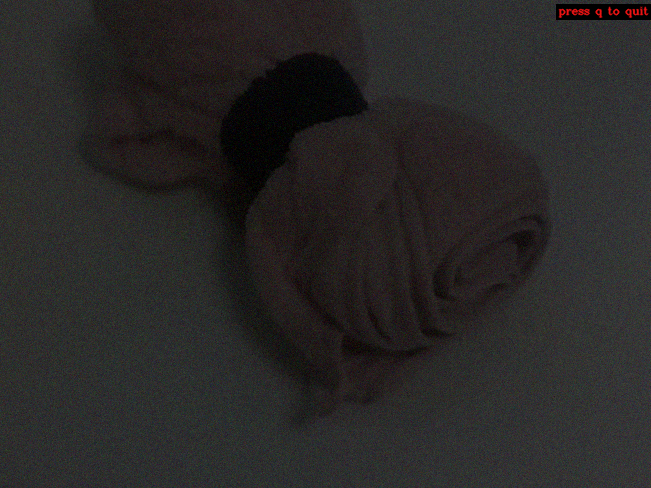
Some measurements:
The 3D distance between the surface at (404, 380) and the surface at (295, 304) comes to 5 cm.
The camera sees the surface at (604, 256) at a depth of 45 cm.
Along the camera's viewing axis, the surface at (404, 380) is 41 cm out.
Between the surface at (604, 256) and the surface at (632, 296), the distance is 2 cm.
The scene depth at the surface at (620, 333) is 43 cm.
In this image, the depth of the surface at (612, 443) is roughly 40 cm.
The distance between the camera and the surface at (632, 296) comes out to 44 cm.
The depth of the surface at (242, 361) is 42 cm.
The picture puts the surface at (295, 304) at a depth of 39 cm.
